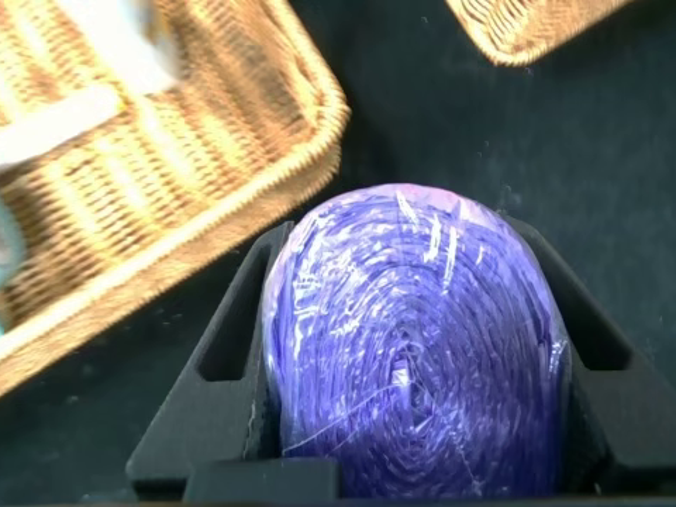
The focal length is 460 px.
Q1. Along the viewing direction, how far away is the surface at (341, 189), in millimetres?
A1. Its depth is about 266 millimetres.

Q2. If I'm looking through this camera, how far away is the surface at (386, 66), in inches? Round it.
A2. Looks like 11 inches.

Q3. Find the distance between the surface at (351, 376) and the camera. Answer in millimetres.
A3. Somewhere near 69 millimetres.

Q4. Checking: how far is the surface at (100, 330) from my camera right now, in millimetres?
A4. Somewhere near 252 millimetres.

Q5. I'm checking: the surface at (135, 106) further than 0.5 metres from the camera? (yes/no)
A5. No.

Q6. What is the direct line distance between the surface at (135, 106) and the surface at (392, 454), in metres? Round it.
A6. Close to 0.26 metres.

